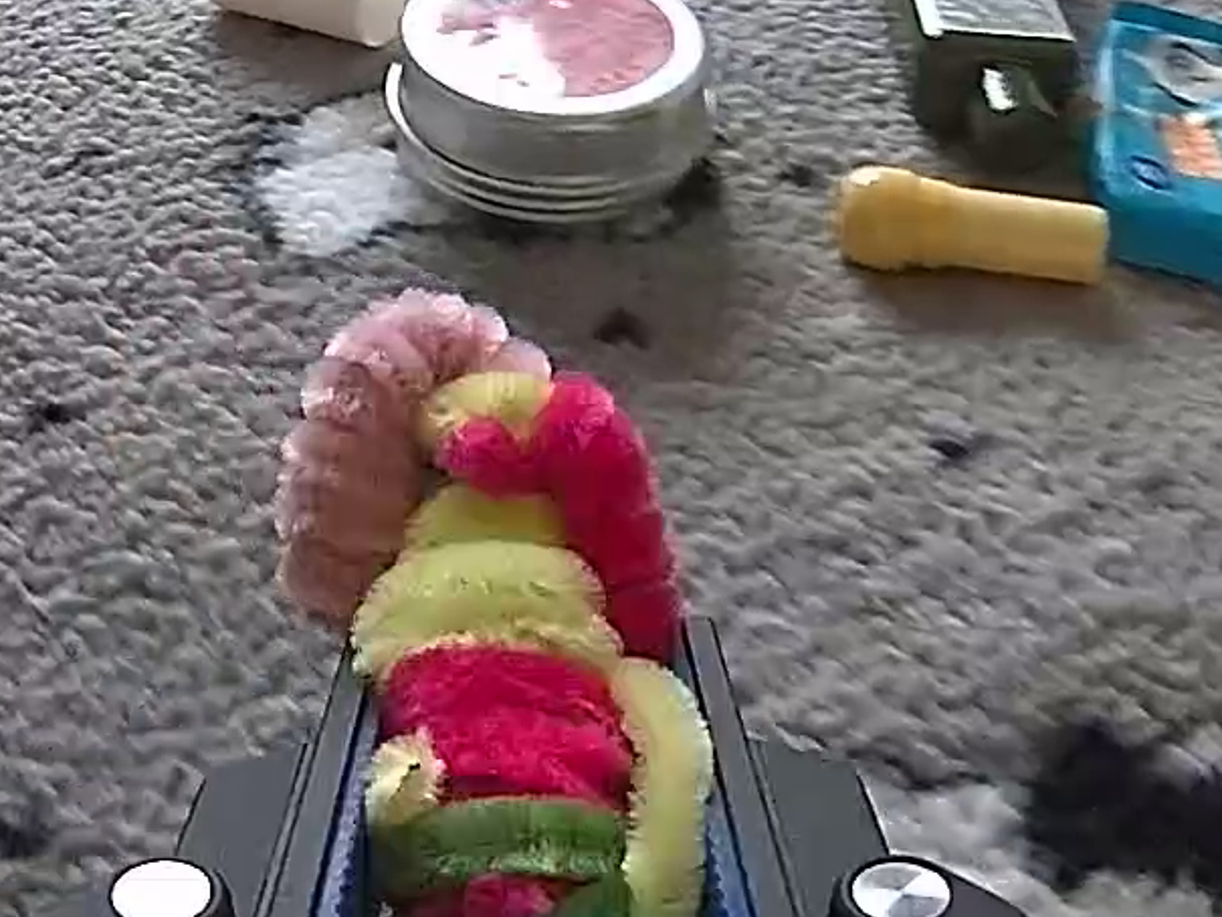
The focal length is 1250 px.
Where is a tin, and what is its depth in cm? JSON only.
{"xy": [554, 83], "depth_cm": 24.2}
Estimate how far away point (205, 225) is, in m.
0.249
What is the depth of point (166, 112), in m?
0.279
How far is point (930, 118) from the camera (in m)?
0.278
